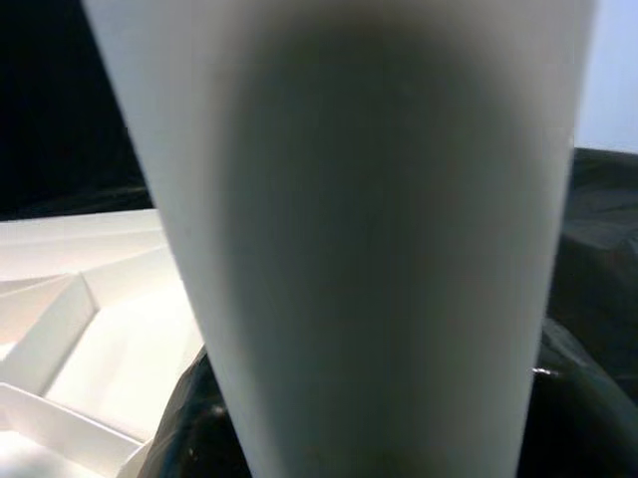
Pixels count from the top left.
> If I'm looking through this camera, how far away is the point at (66, 312)?
1: 12.8 cm
2: 18.5 cm
3: 26.6 cm
3
> Checking: how far is the point at (195, 431) from the point at (391, 133)?
1: 1.9 cm
2: 1.2 cm
3: 3.1 cm
4: 5.1 cm
4
> Estimate the distance between the camera and the point at (97, 280).
1: 29.1 cm
2: 61.6 cm
3: 42.3 cm
1
> what depth is the point at (40, 306) at
1: 12.5 cm
2: 27.1 cm
2
> So is the point at (281, 204) further from the camera than 2 cm, would you say?
1: Yes
2: No
1
> The point at (195, 431) — depth?
1: 6.0 cm
2: 4.1 cm
3: 2.8 cm
1
> Distance of the point at (391, 133) from the lens?
1: 2.1 cm
2: 4.3 cm
3: 8.9 cm
2
